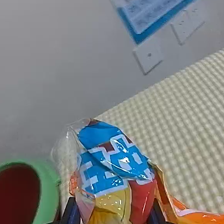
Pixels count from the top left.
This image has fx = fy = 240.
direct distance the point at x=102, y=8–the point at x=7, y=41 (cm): 25.6
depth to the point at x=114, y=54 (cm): 65.5
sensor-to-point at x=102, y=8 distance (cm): 59.2
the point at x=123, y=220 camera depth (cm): 9.5
